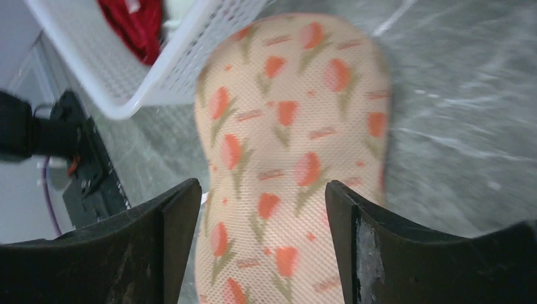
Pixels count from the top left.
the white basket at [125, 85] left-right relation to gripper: left
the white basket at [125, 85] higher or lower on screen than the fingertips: higher
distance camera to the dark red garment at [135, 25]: 375 mm
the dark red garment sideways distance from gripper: left: 186 mm
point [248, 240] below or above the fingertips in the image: below
